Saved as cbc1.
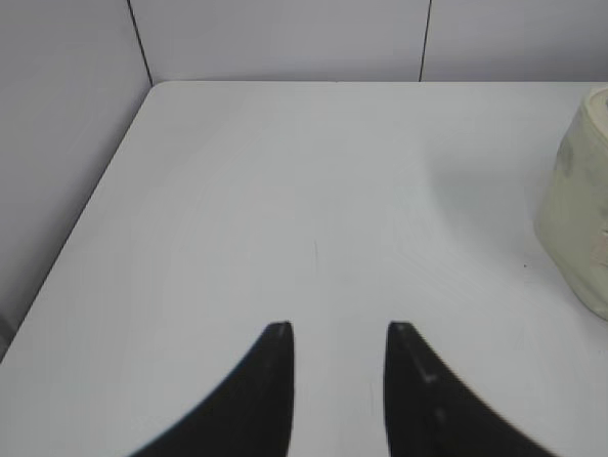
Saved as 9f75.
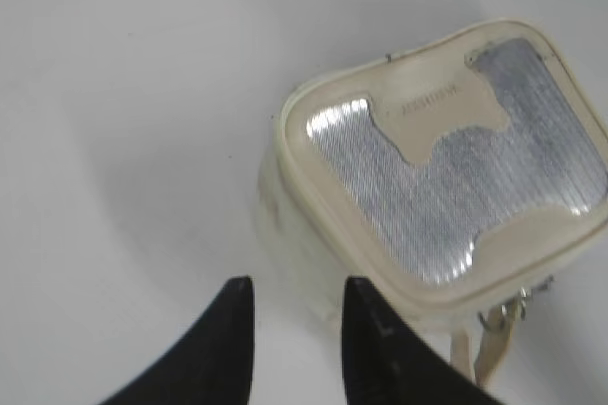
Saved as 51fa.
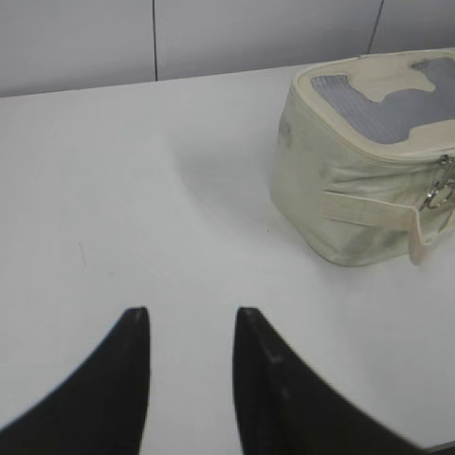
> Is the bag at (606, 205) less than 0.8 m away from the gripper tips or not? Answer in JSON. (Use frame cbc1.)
{"result": true}
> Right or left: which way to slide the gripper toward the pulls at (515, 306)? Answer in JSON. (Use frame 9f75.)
{"result": "right"}
